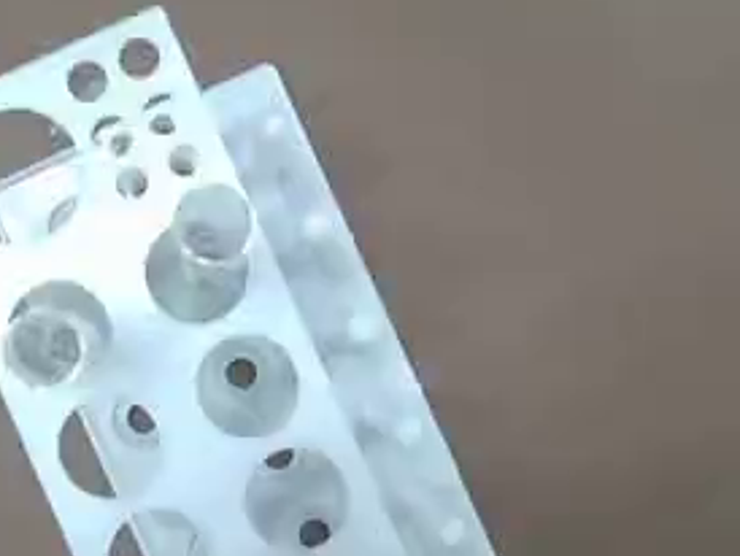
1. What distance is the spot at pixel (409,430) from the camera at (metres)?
0.328 m
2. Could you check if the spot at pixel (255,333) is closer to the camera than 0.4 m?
yep
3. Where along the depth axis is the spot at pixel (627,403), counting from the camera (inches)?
13.6 in
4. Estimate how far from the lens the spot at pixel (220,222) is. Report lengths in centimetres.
23.4 cm
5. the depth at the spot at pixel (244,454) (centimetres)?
23.2 cm
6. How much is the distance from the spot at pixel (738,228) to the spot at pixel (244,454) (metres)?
0.197 m
